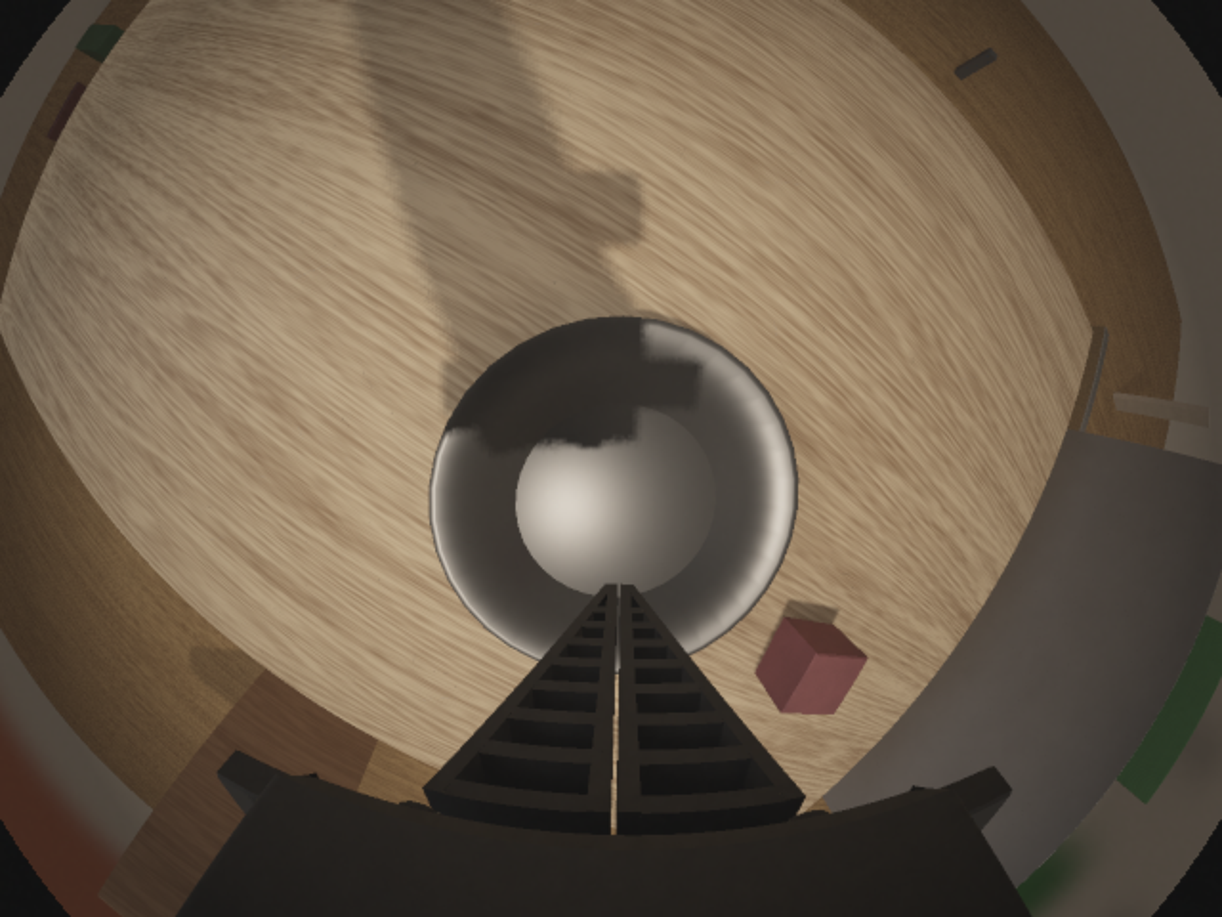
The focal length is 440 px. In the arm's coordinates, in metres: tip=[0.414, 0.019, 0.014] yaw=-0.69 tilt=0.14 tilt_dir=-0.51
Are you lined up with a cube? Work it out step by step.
Cube: at (810, 667)
Going straight down, the gripper lands at: (592, 500)
Offset right in the image ≈ 0.103 m
Offset up in the image ≈ -0.079 m
Image right, in the arm's axes = (cos(yaw), sin(yaw)) = (cos(-0.69), sin(-0.69)) = (0.771, -0.637)
Image up, in the arm's axes = (-sin(yaw), cos(yaw)) = (0.637, 0.771)
Move = offset right × image right + offset up × image up = 0.103 × (0.771, -0.637) + (-0.079) × (0.637, 0.771) = (0.029, -0.127) m
New position = tip + move = (0.414, 0.019) + (0.029, -0.127) = (0.443, -0.108) m
Distance to move = √(0.029² + (-0.127)²) = 0.130 m
Lined up (within 0.02 m)? 0.130 ≥ 0.02, so no
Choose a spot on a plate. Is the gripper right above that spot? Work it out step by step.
Plate: at (613, 484)
Going straight down, the gripper lands at: (592, 500)
Offset right in the image ≈ 0.008 m
Offset up in the image ≈ 0.007 m
Image right, in the arm's axes = (cos(yaw), sin(yaw)) = (cos(-0.69), sin(-0.69)) = (0.771, -0.637)
Image up, in the arm's axes = (-sin(yaw), cos(yaw)) = (0.637, 0.771)
Move = offset right × image right + offset up × image up = 0.008 × (0.771, -0.637) + 0.007 × (0.637, 0.771) = (0.011, 0.000) m
New position = tip + move = (0.414, 0.019) + (0.011, 0.000) = (0.425, 0.019) m
Distance to move = √(0.011² + 0.000²) = 0.011 m
Lined up (within 0.02 m)? 0.011 < 0.02, so yes
